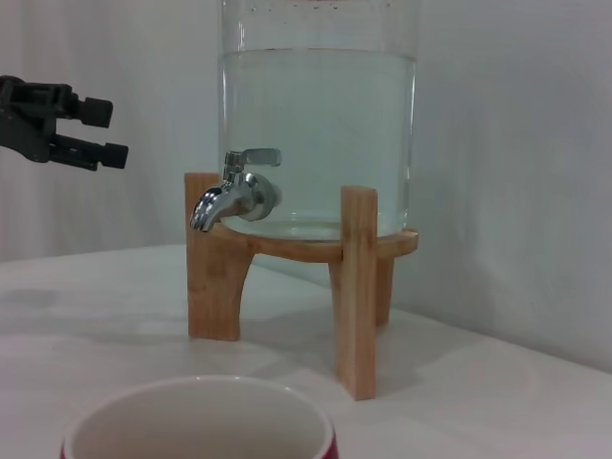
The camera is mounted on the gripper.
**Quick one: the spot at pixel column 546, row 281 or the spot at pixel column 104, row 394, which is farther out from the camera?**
spot at pixel column 546, row 281

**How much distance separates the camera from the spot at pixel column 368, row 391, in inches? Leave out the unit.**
17.0

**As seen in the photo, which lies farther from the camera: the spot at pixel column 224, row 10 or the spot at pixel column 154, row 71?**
spot at pixel column 154, row 71

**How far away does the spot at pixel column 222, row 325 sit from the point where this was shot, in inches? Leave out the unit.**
21.1

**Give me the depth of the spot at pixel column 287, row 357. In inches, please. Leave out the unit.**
20.1

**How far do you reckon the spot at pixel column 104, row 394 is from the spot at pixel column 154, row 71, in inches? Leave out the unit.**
24.3

